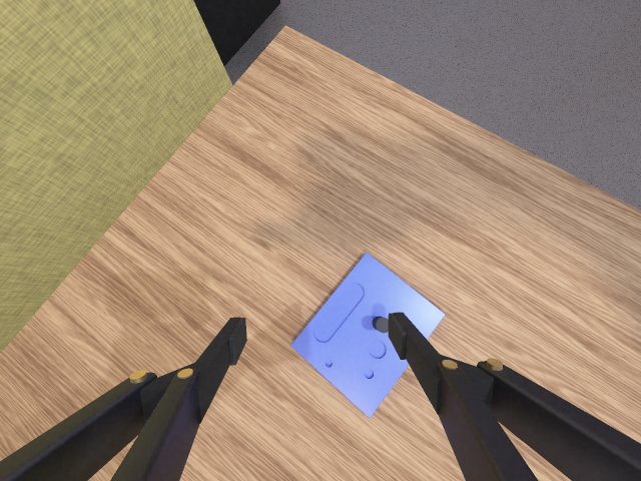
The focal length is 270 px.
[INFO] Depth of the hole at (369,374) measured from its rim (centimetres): 0.4
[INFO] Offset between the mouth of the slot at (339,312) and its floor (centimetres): 0.3
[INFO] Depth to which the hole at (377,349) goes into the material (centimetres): 0.3
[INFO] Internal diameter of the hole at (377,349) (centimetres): 1.7
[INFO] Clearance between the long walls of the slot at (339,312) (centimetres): 1.9
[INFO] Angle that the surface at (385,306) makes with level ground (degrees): 0
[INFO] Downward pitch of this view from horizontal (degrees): 77
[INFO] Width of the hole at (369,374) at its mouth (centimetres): 0.8
